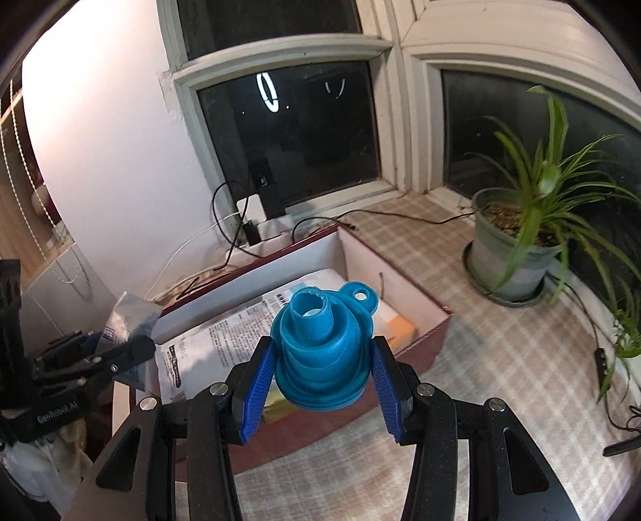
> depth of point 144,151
28.3 centimeters
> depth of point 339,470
18.8 centimeters
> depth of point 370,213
50.9 centimeters
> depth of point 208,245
43.6 centimeters
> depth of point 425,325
22.7 centimeters
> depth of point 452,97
34.7 centimeters
